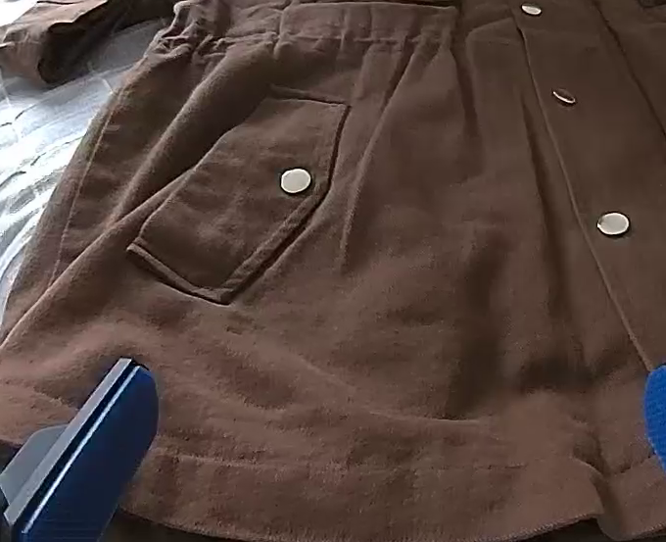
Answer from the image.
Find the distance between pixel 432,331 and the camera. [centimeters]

23.4cm

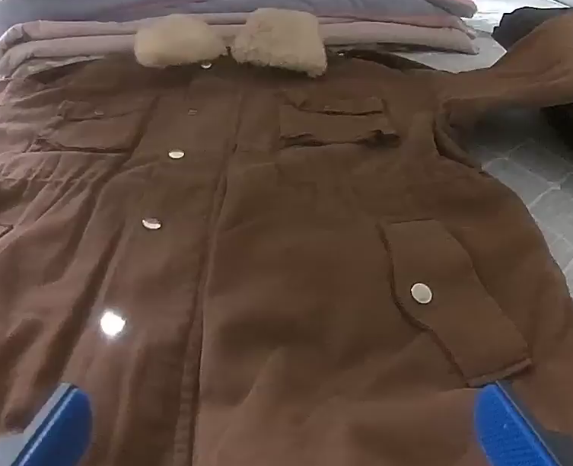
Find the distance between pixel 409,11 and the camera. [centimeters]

74.3cm

